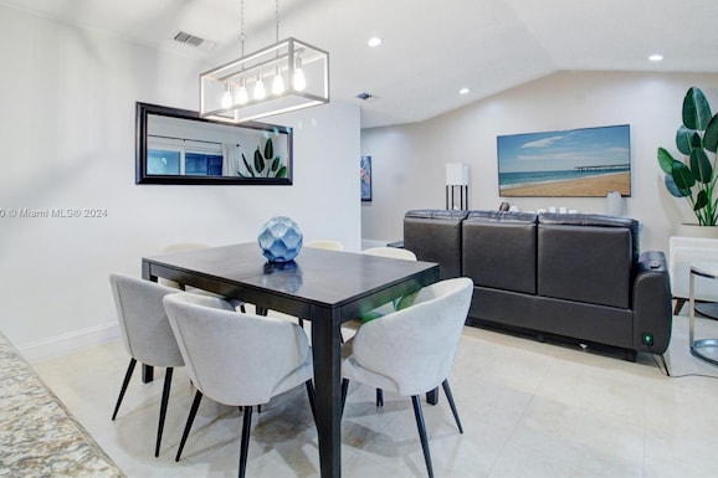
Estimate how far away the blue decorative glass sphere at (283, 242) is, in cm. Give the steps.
Endpoints: (280, 216), (280, 263)
True size ~ 28.3 cm
Size in the image = 263 - 216 = 47 px
Focal length ~ 390 px
Distance = focal length * true size / size in the image = 390 * 28.3 / 47 = 234.8 cm
